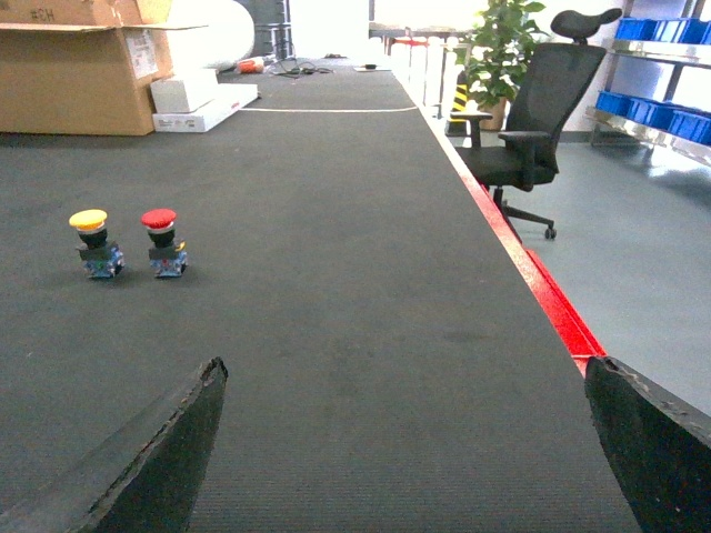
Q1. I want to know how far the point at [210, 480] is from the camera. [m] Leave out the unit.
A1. 0.319

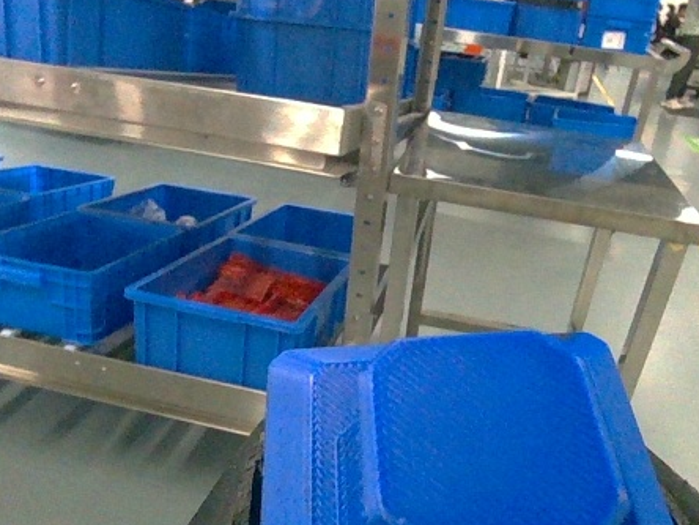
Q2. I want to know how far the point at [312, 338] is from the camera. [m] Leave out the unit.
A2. 1.246

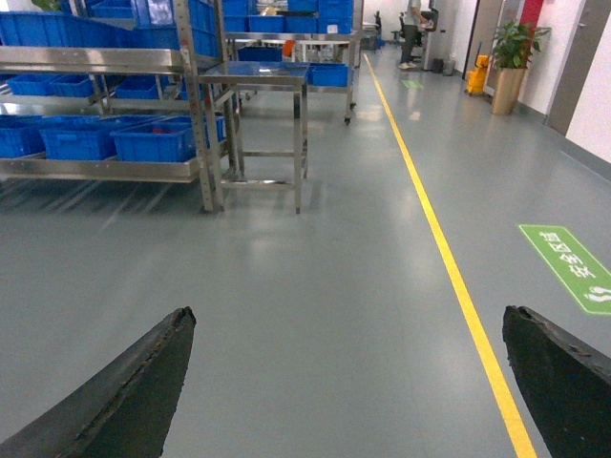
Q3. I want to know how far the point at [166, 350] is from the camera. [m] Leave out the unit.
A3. 0.083

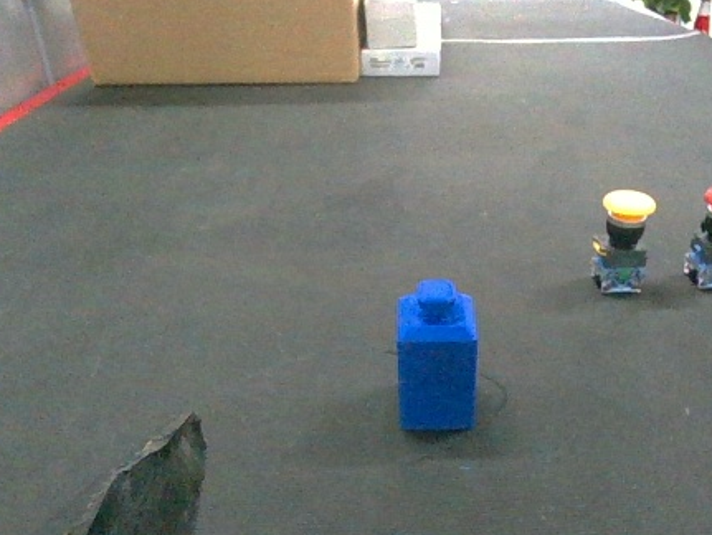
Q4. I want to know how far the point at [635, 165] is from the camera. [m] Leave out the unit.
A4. 0.779

